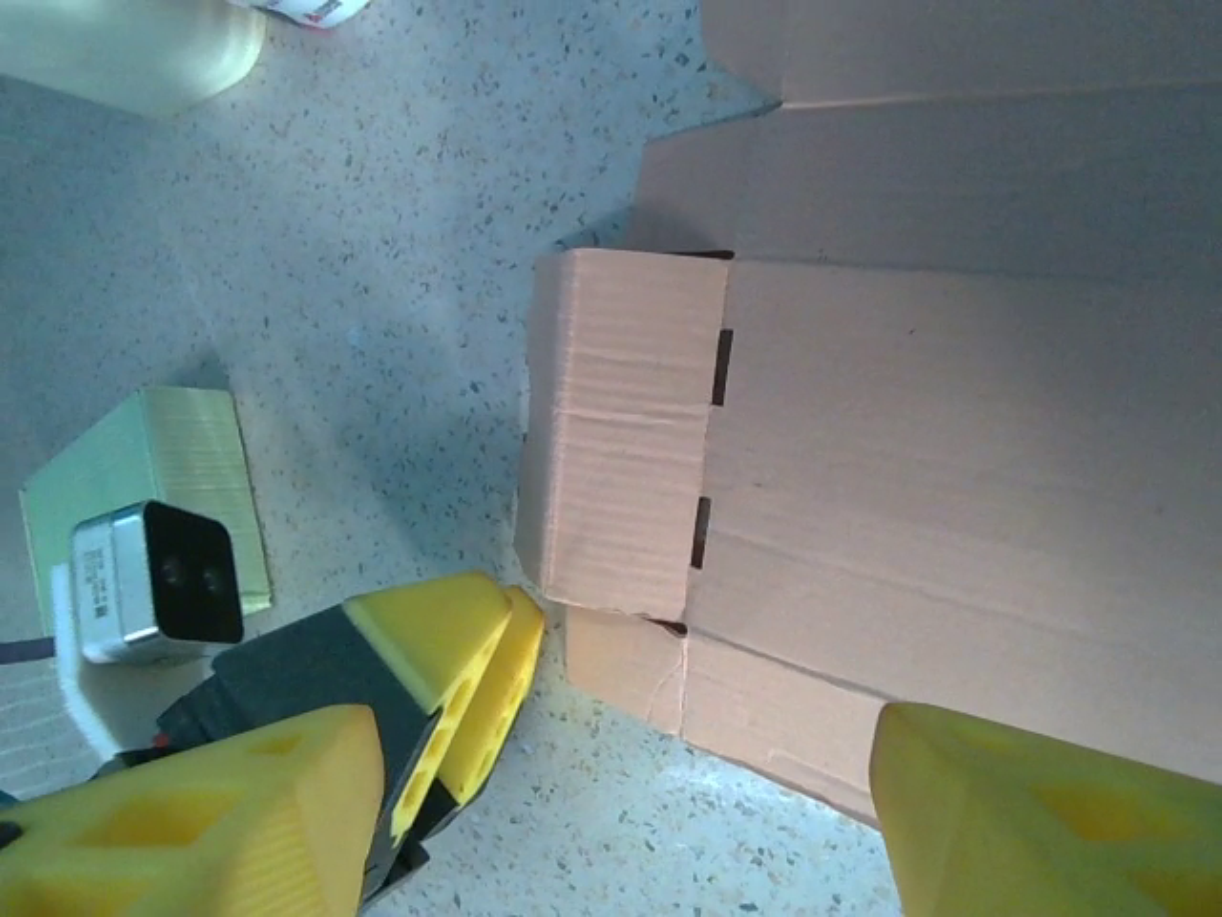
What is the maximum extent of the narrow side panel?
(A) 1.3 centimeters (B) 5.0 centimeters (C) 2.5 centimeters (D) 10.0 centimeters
(D)
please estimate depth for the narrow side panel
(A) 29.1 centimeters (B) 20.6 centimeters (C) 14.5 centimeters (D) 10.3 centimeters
(B)
